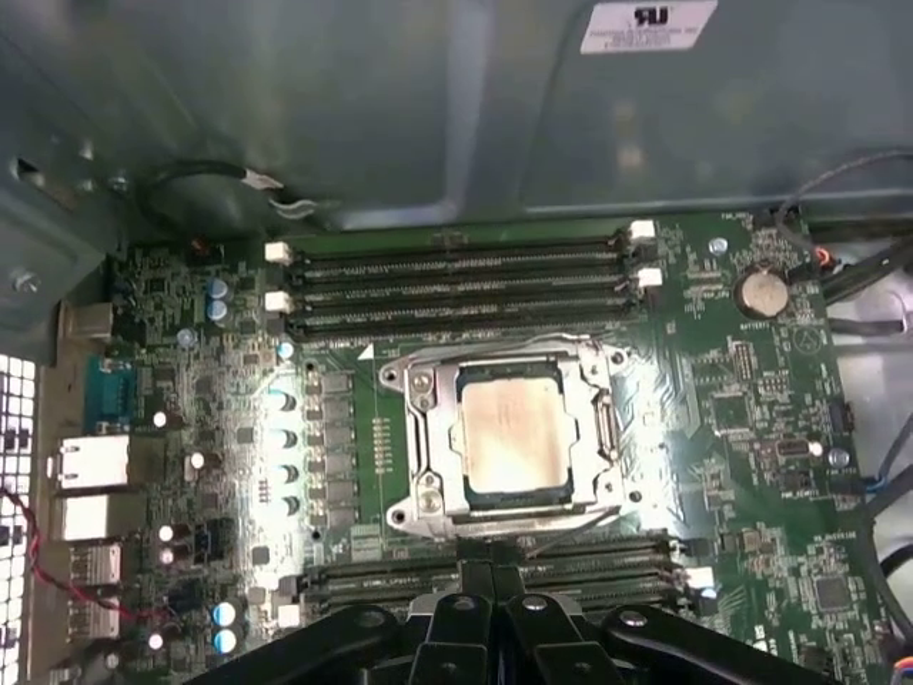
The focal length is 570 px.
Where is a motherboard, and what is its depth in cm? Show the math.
Location: (318, 410)
Edge pixels: (64, 448), (852, 448)
Size in pixels = 852 - 64 = 788 px
True size ~ 30.4 cm
Distance from the camera = focal length * true size / size in pixels = 570 * 30.4 / 788 = 22.0 cm
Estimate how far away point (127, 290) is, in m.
0.235
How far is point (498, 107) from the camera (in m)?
0.171
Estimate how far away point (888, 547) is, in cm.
23.9
